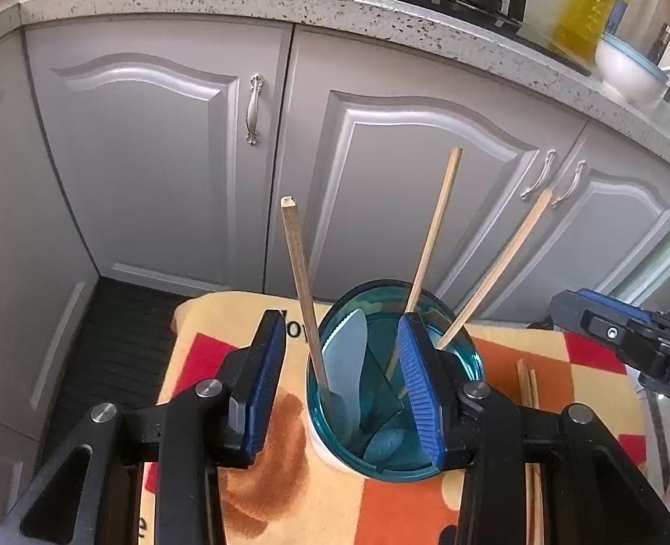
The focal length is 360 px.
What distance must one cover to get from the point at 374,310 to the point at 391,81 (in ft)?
1.024

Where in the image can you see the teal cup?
(395, 381)

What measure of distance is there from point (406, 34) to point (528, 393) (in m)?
0.423

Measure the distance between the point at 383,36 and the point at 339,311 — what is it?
311 millimetres

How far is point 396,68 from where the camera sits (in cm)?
38.3

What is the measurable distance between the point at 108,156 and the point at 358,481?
593mm

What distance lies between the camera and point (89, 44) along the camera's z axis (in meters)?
0.334

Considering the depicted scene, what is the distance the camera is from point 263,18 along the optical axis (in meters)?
0.333

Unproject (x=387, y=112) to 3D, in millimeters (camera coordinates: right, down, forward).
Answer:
(69, -210, 436)

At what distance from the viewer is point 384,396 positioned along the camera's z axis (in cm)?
24.4

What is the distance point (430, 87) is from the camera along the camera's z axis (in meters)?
0.401

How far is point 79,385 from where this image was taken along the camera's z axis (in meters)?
0.645

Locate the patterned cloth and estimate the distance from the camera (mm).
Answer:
(287, 527), 238 mm

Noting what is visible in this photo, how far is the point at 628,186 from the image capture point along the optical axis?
0.488m

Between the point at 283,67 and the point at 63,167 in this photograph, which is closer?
the point at 283,67

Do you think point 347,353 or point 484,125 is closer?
point 347,353

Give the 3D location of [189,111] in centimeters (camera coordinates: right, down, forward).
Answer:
(-20.6, -22.0, 43.6)

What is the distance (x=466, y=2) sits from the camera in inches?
18.86

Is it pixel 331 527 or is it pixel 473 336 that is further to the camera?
pixel 473 336
